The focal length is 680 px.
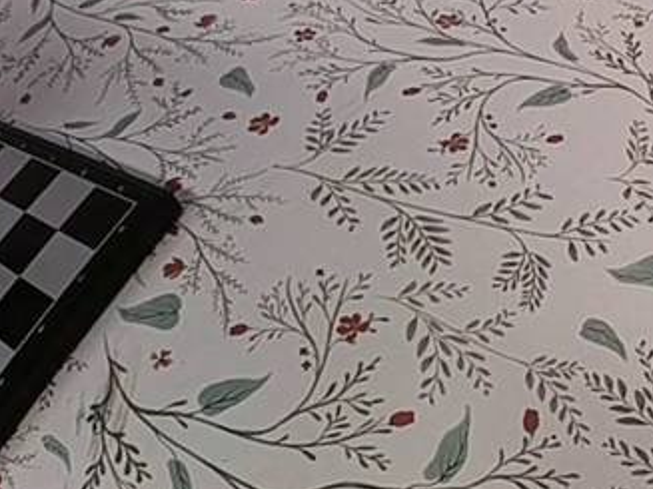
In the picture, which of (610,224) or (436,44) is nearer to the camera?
(610,224)

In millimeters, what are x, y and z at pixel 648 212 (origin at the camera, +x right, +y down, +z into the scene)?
(148, -16, 291)

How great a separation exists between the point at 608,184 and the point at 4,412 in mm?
301

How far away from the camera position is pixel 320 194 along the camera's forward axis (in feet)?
1.099

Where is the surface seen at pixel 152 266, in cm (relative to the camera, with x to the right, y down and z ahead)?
(-8.6, 1.0, 33.0)

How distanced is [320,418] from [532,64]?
0.230 metres

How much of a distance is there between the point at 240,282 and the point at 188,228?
47mm

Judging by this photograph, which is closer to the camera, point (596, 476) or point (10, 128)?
point (596, 476)

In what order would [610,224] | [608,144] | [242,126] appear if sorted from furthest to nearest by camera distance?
[242,126] > [608,144] > [610,224]

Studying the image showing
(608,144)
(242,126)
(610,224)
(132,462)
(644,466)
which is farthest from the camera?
(242,126)

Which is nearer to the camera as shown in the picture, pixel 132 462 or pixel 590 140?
pixel 132 462

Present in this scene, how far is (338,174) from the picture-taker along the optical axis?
341mm

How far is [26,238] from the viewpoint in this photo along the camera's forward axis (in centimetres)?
33.8

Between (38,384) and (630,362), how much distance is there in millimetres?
261

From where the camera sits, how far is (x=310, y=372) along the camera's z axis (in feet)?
0.913

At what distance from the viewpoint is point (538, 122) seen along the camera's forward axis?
0.337m

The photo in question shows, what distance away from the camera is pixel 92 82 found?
43.9 centimetres

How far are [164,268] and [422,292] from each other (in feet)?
0.413

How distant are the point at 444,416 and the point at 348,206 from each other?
0.382ft

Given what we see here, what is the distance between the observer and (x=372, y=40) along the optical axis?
402mm

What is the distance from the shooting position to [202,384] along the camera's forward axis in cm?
28.5

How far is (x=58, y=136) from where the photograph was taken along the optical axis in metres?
0.412

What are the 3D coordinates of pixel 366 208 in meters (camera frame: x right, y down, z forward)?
(0.019, -0.017, 0.324)
